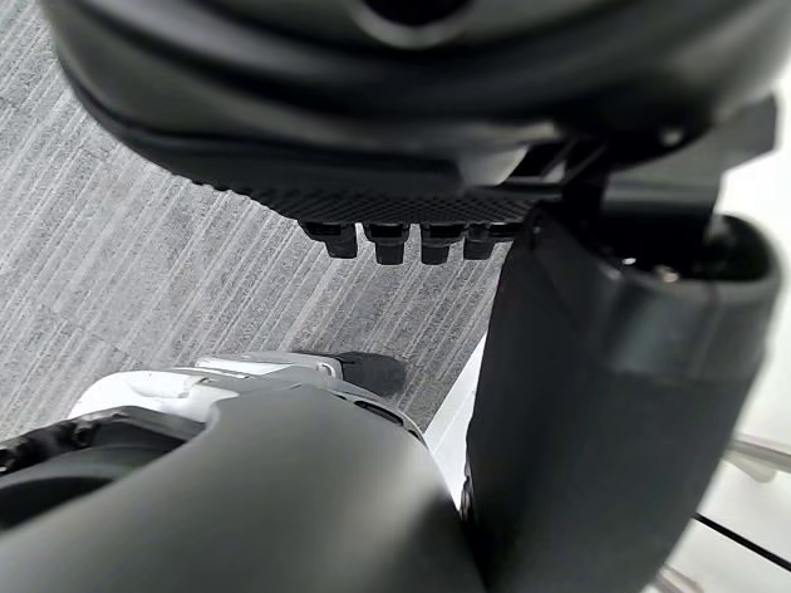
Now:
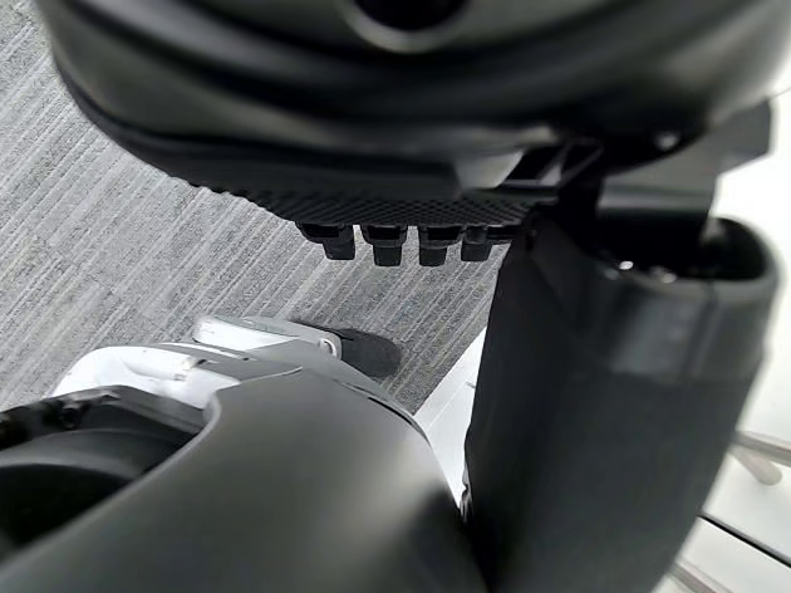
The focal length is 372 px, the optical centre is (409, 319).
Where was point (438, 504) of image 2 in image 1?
on the gripper
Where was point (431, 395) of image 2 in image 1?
[440, 407]
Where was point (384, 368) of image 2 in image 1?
[390, 387]
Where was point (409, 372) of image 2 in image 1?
[416, 387]
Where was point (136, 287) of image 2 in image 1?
[140, 340]
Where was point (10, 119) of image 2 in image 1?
[2, 198]
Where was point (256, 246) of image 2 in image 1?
[250, 285]
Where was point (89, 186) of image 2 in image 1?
[84, 250]
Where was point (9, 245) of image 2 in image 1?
[16, 317]
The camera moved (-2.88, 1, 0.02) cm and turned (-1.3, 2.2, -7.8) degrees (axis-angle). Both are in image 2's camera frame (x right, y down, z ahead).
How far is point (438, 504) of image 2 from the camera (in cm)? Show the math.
In image 1: it moves with the camera, so can't triangulate
Depth by eye ~ 7.2 cm
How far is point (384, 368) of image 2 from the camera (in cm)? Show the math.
In image 1: (390, 387)
Lens distortion: small
Corrected for the turn = (390, 387) rotated by (1.3, -2.2, 7.8) degrees = (367, 374)
Disparity in x = 367 - 384 = -17 px
Pixels from centre = 367 - 409 = -42 px
Depth = (focal length * move right - pixels from centre * move ahead) / disparity = (372 * (-2.88) - (-42) * 0.02) / (-17) = (-1071.36 - (-0.84)) / (-17) = -1070.52 / (-17) = 63.0 cm
